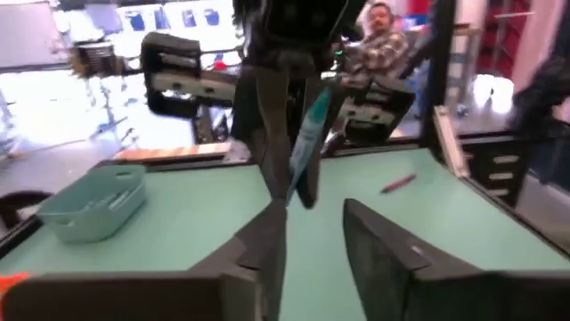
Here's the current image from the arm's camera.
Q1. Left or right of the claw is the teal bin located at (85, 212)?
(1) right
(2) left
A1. 2

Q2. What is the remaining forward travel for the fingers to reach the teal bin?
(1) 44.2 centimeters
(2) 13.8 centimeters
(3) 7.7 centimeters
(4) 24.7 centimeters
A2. 4

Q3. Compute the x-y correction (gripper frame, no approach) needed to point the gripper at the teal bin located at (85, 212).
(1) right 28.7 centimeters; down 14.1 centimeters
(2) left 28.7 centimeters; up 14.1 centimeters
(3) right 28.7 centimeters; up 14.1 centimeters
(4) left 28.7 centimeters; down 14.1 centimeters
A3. 4

